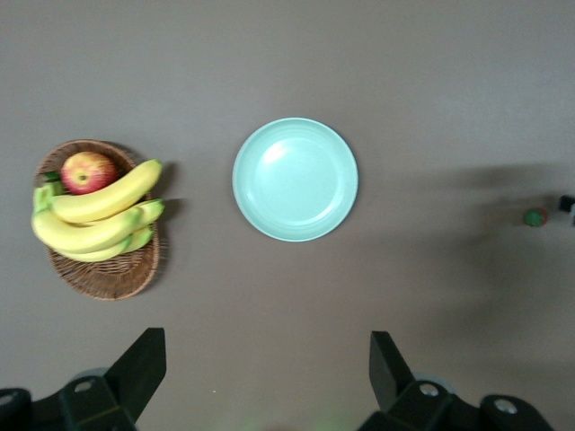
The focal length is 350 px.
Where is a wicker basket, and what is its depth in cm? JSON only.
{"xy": [108, 278], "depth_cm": 62.9}
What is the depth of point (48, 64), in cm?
57.0
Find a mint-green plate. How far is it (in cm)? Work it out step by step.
Location: (295, 179)
Edge pixels: (232, 180), (358, 180)
Span in the image = 358 - 232 = 126 px
Real span ~ 20.2 cm
Distance = focal length * real span / span in the image = 350 * 20.2 / 126 = 56.1 cm
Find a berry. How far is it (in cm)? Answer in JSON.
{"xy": [535, 217], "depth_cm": 56.4}
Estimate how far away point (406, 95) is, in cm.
54.4
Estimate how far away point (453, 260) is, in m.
0.592
